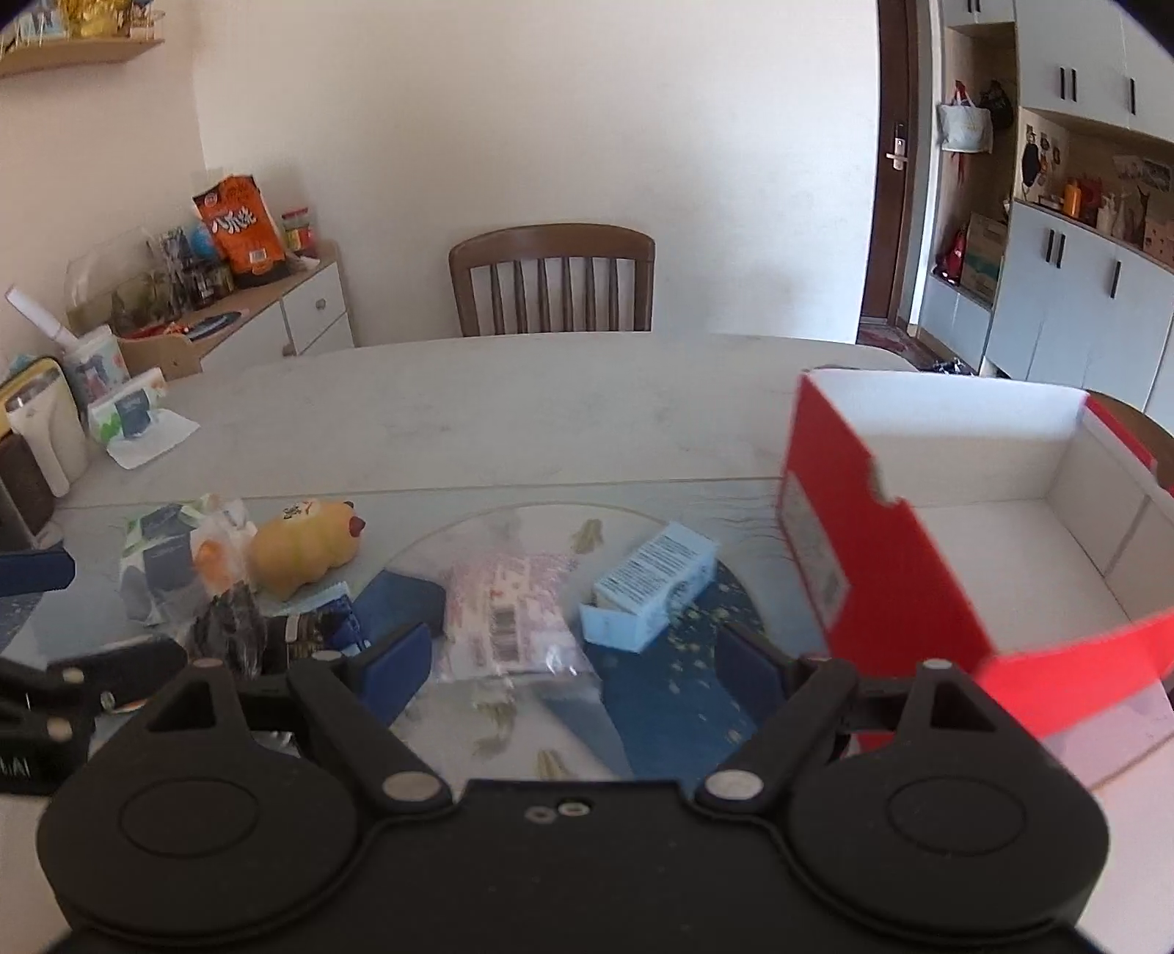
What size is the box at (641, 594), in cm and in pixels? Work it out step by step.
Physical size ≈ 8.6 cm
Edges: (593, 642), (702, 535)
Size in the image = √((702 - 593)² + (642 - 535)²) = 153 px
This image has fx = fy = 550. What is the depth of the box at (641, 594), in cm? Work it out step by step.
Distance from the camera = focal length × physical size / size in the image = 550 × 8.6 / 153 = 30.9 cm
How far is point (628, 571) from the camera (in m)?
0.289
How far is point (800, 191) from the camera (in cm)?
104.9
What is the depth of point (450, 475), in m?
0.422
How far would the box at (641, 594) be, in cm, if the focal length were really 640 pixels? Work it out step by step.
Distance from the camera = focal length × physical size / size in the image = 640 × 8.6 / 153 = 36.0 cm
